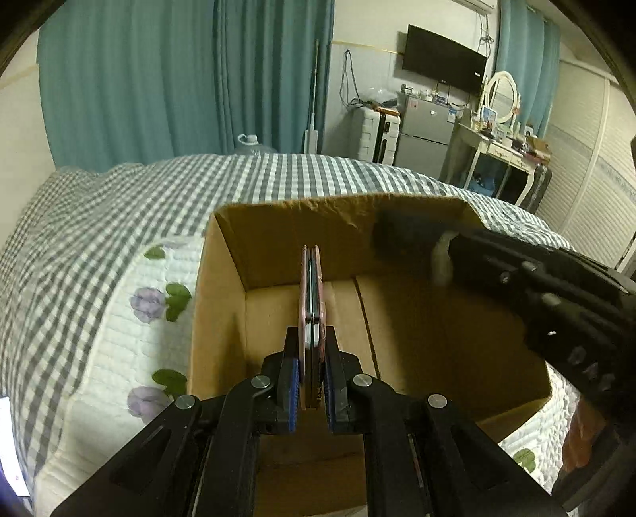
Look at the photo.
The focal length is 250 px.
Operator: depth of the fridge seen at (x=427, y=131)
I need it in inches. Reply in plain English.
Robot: Relative to the camera, the fridge seen at (x=427, y=131) sits at a depth of 54.2 in.
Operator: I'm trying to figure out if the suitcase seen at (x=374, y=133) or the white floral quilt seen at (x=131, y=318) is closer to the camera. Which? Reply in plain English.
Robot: In the comparison between the suitcase seen at (x=374, y=133) and the white floral quilt seen at (x=131, y=318), the closer to the camera is the white floral quilt.
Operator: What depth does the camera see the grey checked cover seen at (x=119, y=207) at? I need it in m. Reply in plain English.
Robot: The grey checked cover seen at (x=119, y=207) lies at roughly 0.298 m from the camera.
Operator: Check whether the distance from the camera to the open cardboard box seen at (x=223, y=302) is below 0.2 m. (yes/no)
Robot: yes
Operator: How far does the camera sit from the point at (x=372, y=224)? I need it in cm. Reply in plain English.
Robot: The point at (x=372, y=224) has a depth from the camera of 19.8 cm.
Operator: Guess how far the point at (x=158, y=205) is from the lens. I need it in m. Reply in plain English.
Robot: In this image, the depth of the point at (x=158, y=205) is roughly 0.311 m.
